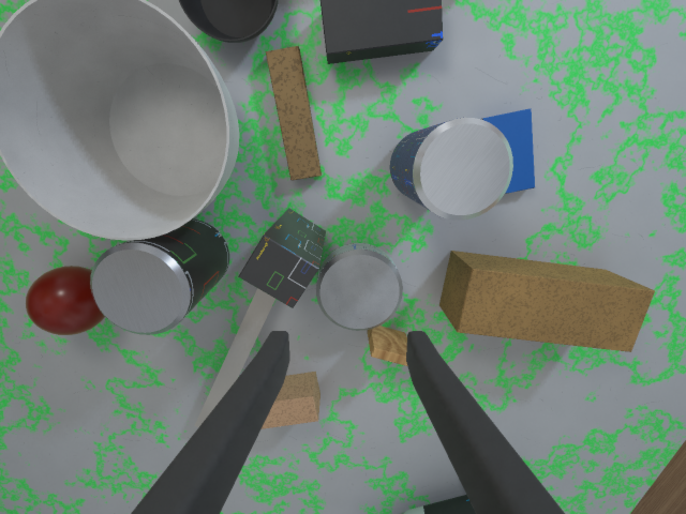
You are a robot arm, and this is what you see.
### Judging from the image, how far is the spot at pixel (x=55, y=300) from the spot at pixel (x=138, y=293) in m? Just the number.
0.115

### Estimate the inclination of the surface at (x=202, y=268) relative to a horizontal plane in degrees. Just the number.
90

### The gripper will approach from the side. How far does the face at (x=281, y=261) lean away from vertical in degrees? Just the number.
90

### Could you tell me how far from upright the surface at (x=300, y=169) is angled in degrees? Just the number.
90

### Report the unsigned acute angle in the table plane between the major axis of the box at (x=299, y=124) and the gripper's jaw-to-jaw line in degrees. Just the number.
81

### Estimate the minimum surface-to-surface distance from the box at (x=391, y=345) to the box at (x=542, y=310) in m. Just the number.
0.048

